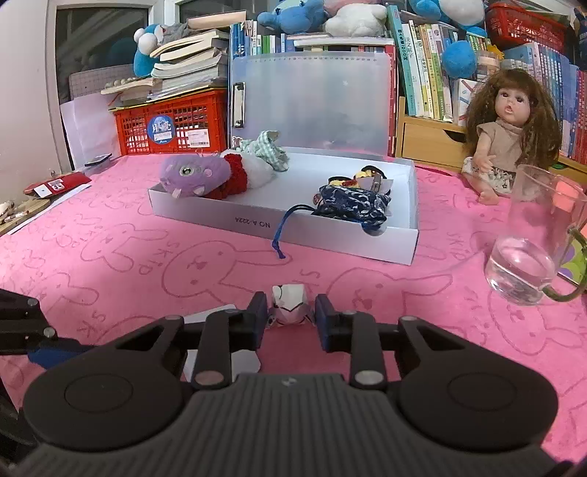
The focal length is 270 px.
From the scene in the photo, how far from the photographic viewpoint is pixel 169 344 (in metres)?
0.069

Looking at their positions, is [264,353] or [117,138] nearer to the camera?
[264,353]

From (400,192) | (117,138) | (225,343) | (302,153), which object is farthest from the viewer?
(117,138)

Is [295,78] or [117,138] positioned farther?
[117,138]

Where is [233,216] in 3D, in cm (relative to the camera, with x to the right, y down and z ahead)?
(-5.5, -1.7, 25.8)

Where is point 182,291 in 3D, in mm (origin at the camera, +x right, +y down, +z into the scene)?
(-84, 44, 198)

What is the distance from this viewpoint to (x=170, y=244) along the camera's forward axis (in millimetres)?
256

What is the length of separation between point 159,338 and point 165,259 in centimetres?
17.9

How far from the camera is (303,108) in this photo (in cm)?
49.7

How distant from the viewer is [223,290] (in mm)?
200

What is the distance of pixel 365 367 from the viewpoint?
61 mm

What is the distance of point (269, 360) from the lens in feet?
0.482

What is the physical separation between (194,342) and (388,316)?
0.441 feet

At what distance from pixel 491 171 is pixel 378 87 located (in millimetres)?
249

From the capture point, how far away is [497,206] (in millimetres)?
312

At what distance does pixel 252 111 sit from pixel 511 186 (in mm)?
510

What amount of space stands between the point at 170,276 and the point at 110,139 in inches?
26.35

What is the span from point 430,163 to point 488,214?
0.676ft

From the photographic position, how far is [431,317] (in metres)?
0.167

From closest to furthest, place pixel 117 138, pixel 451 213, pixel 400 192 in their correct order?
1. pixel 451 213
2. pixel 400 192
3. pixel 117 138

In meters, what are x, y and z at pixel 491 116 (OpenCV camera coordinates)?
(0.341, -0.200, 0.340)

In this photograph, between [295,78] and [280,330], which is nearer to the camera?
[280,330]

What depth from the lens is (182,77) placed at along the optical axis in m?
0.512
